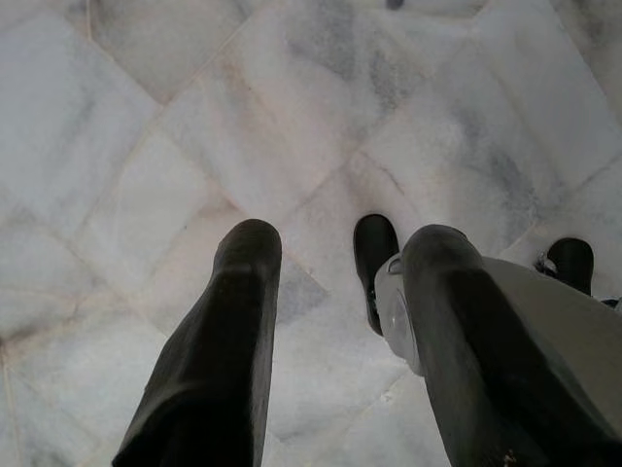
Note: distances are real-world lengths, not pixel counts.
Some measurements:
Measured point to point, the point at (242, 28) and the point at (60, 381) are 682 millimetres apart.
The point at (353, 178) lies at roughly 631 millimetres from the camera.
The distance between the lens and the point at (301, 174) is 635 millimetres.
The point at (328, 134) sits 627 millimetres from the camera.
The distance between the lens and the point at (299, 102) is 625 millimetres.
The depth at the point at (242, 28) is 620 millimetres.
The depth at the point at (322, 198) is 636 millimetres.
